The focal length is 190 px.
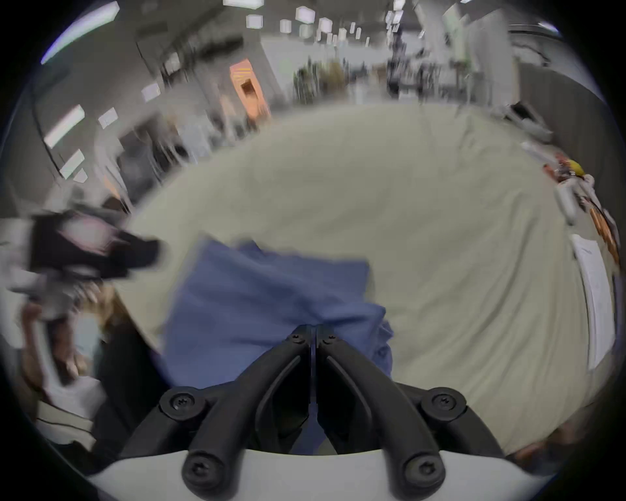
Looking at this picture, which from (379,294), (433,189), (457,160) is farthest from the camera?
(457,160)

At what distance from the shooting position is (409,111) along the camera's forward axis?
471 mm

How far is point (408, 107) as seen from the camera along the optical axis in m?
0.511

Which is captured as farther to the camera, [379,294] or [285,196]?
[285,196]

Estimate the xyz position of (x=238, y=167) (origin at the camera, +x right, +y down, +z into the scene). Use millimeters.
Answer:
(-230, -257, 502)

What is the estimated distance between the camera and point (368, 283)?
0.552 ft

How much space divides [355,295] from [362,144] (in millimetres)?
343

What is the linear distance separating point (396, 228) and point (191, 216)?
0.442 m

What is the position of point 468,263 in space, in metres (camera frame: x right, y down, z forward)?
(0.156, 0.012, 0.144)

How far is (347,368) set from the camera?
66 mm

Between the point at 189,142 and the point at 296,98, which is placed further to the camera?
the point at 296,98

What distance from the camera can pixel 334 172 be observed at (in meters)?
0.308

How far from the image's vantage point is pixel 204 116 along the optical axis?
1.884 meters

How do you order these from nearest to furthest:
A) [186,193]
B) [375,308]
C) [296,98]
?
[375,308]
[186,193]
[296,98]

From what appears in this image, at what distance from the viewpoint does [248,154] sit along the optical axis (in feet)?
1.862

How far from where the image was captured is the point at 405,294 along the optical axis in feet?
0.492

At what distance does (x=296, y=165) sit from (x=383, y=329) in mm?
351

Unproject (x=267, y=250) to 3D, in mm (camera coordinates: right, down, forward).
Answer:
(-58, 0, 231)

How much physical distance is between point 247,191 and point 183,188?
1.705 feet

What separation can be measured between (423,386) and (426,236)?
0.148 meters

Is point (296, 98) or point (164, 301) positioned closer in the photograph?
point (164, 301)

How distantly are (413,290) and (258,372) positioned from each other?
0.472 feet

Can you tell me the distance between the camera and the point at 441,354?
0.356 feet
